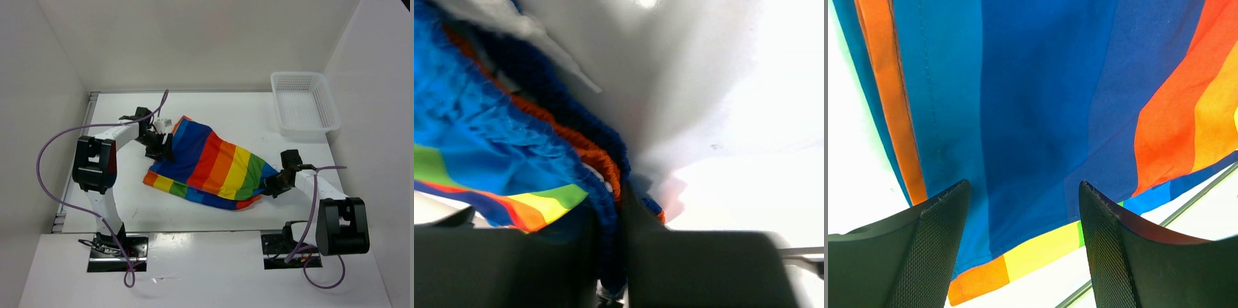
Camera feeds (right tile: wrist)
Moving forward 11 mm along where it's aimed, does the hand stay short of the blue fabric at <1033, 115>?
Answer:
yes
